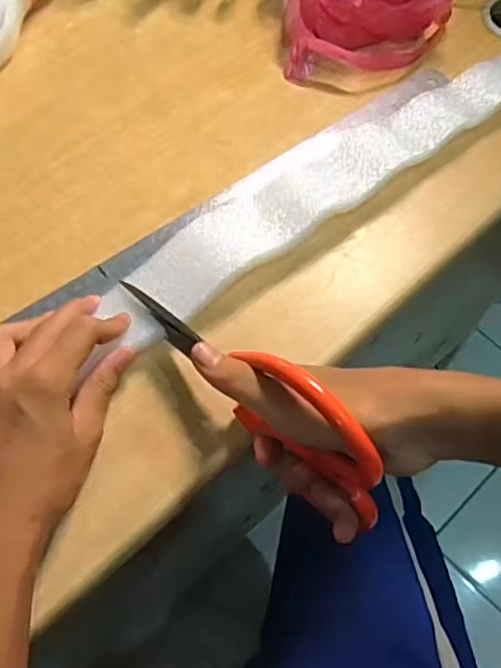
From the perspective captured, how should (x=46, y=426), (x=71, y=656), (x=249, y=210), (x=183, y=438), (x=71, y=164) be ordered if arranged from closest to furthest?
1. (x=46, y=426)
2. (x=183, y=438)
3. (x=249, y=210)
4. (x=71, y=164)
5. (x=71, y=656)

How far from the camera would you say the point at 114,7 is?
56.1 cm

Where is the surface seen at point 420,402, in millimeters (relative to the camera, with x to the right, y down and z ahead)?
(75, 30, 266)

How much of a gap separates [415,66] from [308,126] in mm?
112

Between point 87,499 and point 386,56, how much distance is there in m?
0.42

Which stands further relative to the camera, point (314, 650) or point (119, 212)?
point (314, 650)

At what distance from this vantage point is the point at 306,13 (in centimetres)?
50.3

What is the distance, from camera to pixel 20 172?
46.8cm

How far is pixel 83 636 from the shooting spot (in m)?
0.87

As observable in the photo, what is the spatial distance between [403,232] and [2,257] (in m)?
0.28

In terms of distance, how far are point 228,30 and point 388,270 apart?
28.2 centimetres

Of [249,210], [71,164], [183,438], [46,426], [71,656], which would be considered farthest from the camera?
[71,656]

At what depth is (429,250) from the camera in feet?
1.41

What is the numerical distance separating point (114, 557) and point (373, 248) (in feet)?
0.87

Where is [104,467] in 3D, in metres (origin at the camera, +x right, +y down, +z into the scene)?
(-0.085, 0.079, 0.359)

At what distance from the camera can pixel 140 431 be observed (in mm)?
369

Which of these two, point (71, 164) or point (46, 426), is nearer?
point (46, 426)

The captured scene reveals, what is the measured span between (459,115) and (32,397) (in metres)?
0.37

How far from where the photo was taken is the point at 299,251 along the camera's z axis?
43.0 centimetres

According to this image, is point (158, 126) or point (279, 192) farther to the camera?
point (158, 126)

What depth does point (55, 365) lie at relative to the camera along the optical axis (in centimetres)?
32.9

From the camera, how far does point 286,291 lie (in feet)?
1.36

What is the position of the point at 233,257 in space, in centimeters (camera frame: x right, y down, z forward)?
(-1.1, -4.9, 39.5)
